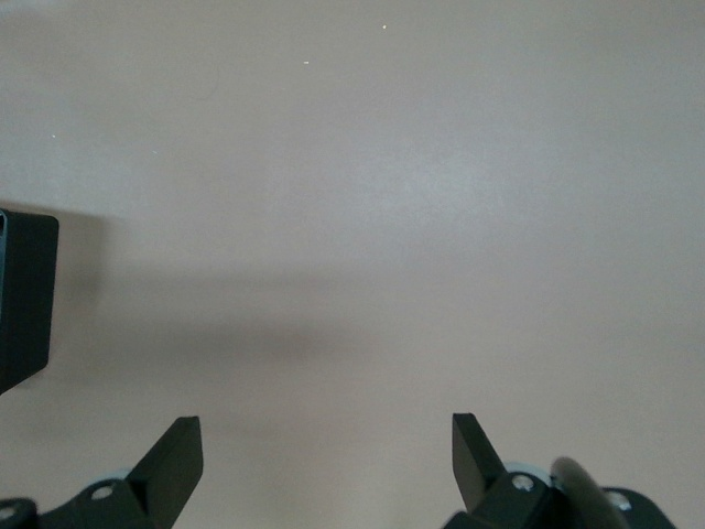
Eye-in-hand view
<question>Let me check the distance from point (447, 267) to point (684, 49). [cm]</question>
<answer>42.1 centimeters</answer>
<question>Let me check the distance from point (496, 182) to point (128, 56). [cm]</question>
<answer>52.7 centimeters</answer>
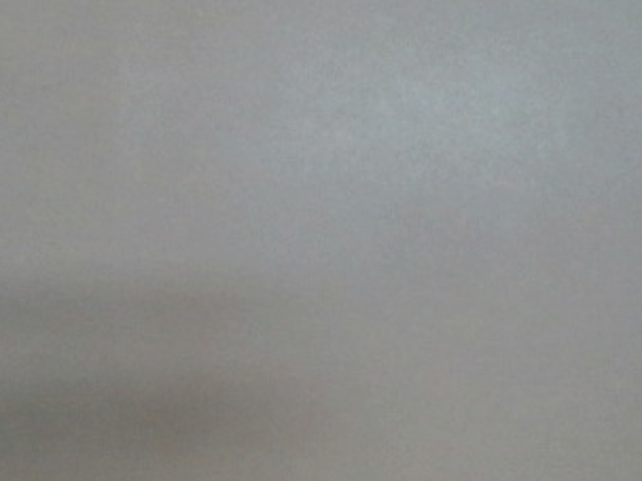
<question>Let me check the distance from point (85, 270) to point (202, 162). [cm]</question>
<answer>11.8 centimeters</answer>
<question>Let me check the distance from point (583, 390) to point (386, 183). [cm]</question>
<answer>21.4 centimeters</answer>
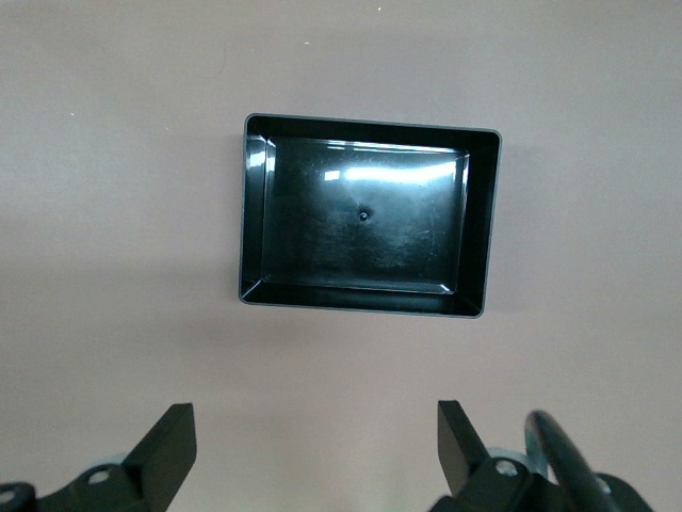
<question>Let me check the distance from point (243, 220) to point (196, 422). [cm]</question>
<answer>35.3 centimeters</answer>
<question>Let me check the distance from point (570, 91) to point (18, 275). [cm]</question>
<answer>87.9 centimeters</answer>
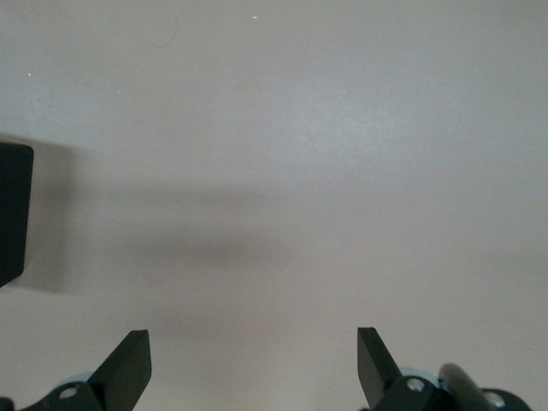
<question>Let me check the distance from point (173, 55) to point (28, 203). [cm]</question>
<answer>33.5 centimeters</answer>
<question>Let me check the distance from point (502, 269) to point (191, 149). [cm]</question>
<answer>54.5 centimeters</answer>
